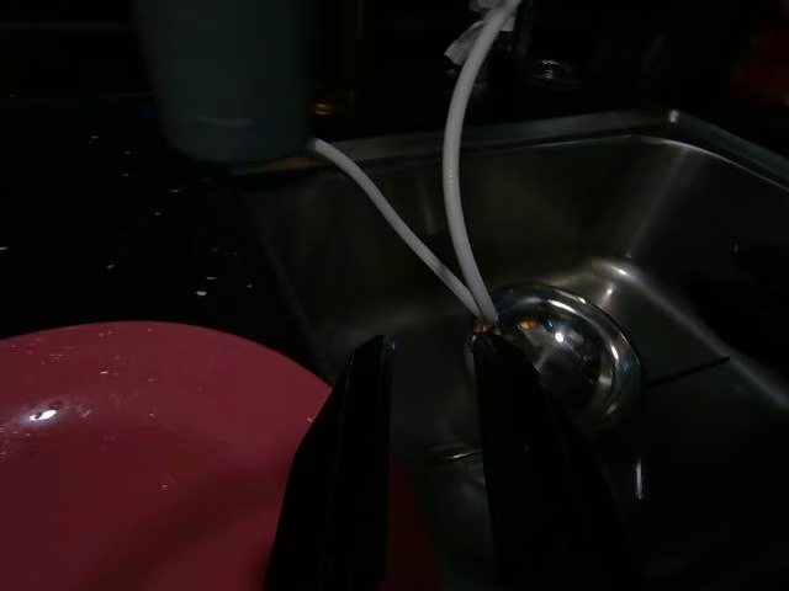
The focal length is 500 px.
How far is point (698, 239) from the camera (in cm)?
56.6
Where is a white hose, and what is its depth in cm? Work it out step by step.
Position in the image: (318, 147)
Endpoints: (316, 139), (474, 300)
Span in pixels = √((474 - 316)² + (300 - 139)²) = 226 px
Actual span ≈ 16.6 cm
Distance from the camera = focal length · actual span / span in pixels = 500 · 16.6 / 226 = 36.7 cm
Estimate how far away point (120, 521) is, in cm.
16.1
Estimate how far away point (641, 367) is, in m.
0.483
